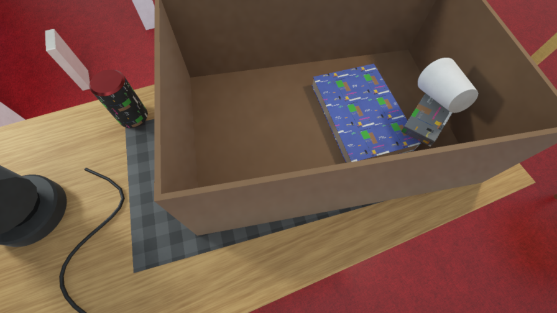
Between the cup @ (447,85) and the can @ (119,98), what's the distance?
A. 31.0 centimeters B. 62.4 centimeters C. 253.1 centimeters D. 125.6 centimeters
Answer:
B
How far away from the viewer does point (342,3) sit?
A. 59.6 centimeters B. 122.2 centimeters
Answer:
A
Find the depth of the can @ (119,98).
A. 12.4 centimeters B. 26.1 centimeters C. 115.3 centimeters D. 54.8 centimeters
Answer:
D
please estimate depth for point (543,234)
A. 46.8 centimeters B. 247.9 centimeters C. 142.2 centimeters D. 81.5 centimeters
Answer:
C
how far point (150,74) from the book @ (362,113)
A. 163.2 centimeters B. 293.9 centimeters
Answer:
A
